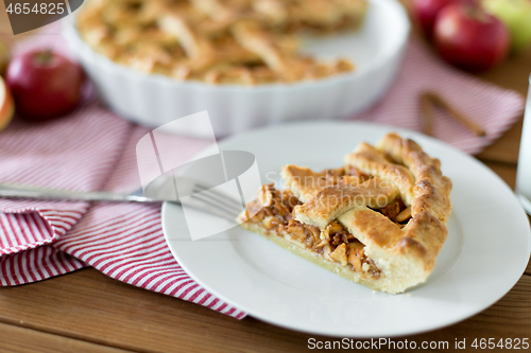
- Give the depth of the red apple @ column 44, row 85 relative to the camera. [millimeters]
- Maybe 724 millimeters.
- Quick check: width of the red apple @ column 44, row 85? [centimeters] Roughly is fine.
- 7 centimeters
